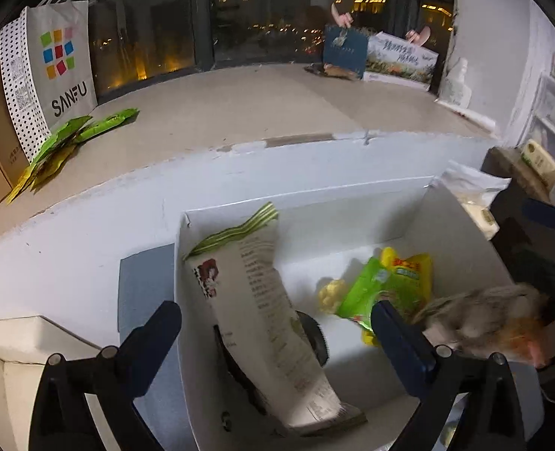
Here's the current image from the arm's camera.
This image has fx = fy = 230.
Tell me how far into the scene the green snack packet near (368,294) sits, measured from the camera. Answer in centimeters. 21.2 cm
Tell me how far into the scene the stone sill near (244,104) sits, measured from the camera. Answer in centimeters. 32.5 cm
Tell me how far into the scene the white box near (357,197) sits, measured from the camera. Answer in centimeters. 21.3 cm
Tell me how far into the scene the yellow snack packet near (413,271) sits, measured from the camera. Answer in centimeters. 24.1 cm
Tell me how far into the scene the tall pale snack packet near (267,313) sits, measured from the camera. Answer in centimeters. 13.0 cm
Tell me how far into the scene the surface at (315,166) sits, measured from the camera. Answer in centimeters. 28.4 cm
